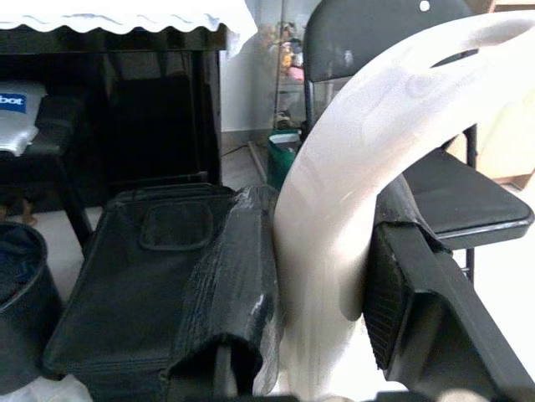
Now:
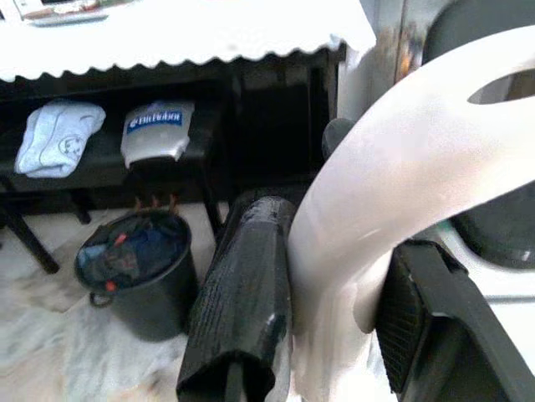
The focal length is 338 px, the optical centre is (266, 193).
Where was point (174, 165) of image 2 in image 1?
[15, 163]
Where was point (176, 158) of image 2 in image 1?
[18, 153]
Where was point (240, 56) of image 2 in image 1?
[98, 28]
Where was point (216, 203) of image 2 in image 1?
[81, 209]
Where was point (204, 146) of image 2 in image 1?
[60, 139]
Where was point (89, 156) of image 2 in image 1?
out of view
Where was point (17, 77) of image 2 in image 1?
out of view
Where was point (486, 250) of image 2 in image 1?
hidden
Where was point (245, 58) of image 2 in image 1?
[105, 31]
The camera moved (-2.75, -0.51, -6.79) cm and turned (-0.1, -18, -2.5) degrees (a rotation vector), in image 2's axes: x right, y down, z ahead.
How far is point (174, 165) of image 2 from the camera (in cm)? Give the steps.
Match in image 1: (15, 163)
Lens distortion: small
Without the rotation = (15, 163) rotated by (0.1, 18, 2.5) degrees = (153, 160)
Parallax in x = 153 - 174 = -21 px
Pixels from centre = 153 - 266 = -113 px
Depth = (focal length * move right - pixels from centre * move ahead) / parallax = (338 * (-2.75) - (-113) * (-6.79)) / (-21) = (-929.5 - 767.27) / (-21) = -1696.77 / (-21) = 80.8 cm
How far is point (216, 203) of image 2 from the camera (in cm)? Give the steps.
Match in image 1: (81, 209)
Lens distortion: small
Without the rotation = (81, 209) rotated by (0.1, 18, 2.5) degrees = (202, 202)
Parallax in x = 202 - 216 = -14 px
Pixels from centre = 202 - 266 = -64 px
Depth = (focal length * move right - pixels from centre * move ahead) / parallax = (338 * (-2.75) - (-64) * (-6.79)) / (-14) = (-929.5 - 434.56) / (-14) = -1364.06 / (-14) = 97.4 cm
